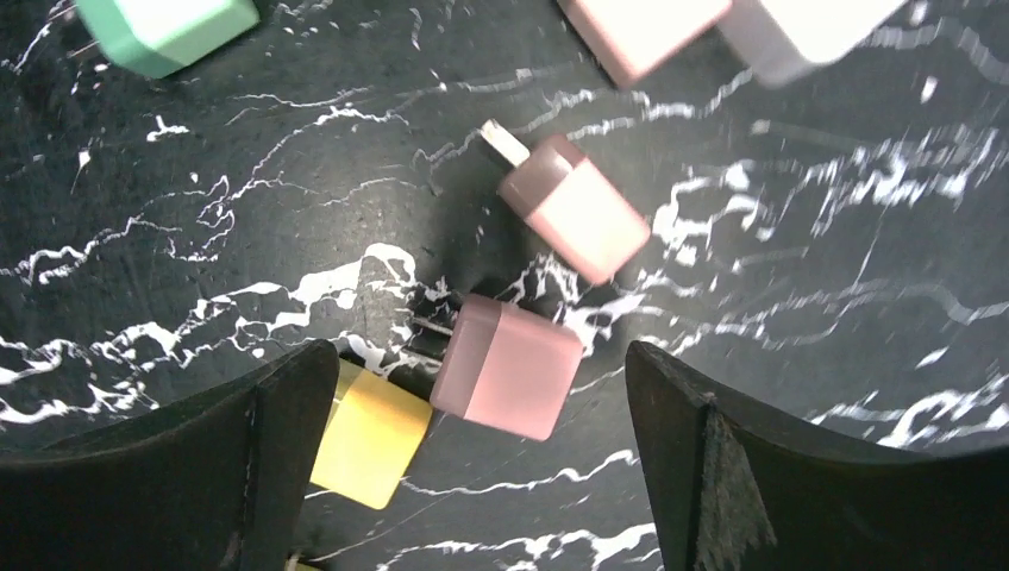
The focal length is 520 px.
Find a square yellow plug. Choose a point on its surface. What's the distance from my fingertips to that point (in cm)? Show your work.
Where the fingertips would meet: at (478, 352), depth: about 14.9 cm
Square yellow plug: at (380, 416), depth: about 18.6 cm
Forward = object depth - fingertip depth = 18.6 - 14.9 = 3.7 cm
Right of the fingertips: about -3.7 cm
Down from the fingertips: about 2.8 cm
Straight-line distance = sqrt(forward^2 + right^2 + down^2) = sqrt(3.7^2 + (-3.7)^2 + 2.8^2) = 5.9 cm
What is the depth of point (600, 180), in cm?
15.5
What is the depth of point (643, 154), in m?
0.19
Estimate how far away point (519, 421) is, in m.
0.18
